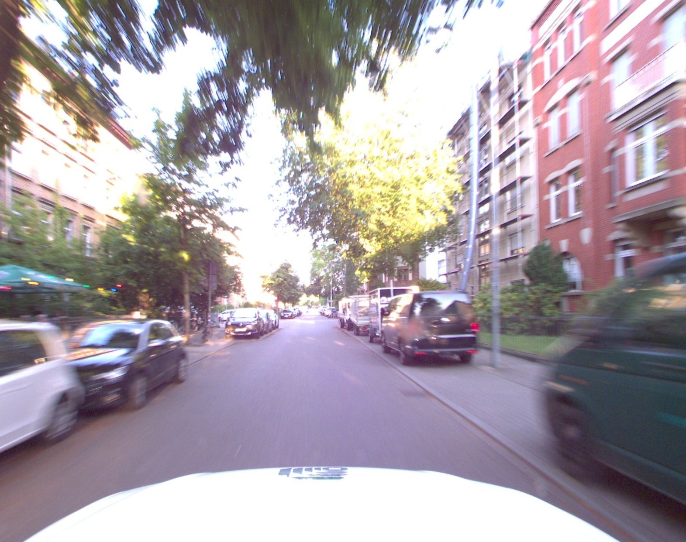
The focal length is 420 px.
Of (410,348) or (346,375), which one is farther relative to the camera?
(410,348)

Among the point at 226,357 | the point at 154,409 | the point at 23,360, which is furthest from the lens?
the point at 226,357

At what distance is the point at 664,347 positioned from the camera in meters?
3.03

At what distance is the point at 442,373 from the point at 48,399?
7.85 metres

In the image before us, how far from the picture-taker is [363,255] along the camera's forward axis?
97.4 feet

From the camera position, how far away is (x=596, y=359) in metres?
3.59

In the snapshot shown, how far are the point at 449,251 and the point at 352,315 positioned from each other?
16256 millimetres

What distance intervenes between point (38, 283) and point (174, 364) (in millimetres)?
8871

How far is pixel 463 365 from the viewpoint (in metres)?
11.1

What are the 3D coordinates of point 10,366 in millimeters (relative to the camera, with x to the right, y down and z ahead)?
(-3430, 967, 4000)

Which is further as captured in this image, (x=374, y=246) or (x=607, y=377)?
(x=374, y=246)

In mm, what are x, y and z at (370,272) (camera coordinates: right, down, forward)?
(1511, 190, 26498)

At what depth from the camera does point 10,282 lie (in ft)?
42.9

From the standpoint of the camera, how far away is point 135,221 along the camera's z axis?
769 inches

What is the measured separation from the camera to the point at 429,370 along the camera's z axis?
1020cm

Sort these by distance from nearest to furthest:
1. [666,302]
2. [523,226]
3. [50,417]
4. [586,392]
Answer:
[666,302] < [586,392] < [50,417] < [523,226]

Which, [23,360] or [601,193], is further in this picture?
[601,193]

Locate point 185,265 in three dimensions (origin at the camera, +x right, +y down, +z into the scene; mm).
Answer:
(-6587, -189, 17078)

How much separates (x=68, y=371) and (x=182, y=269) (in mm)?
12906

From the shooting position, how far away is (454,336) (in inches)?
428

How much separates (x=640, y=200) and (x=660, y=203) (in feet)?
3.19

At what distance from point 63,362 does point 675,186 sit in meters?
16.7

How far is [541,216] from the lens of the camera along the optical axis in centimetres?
2323
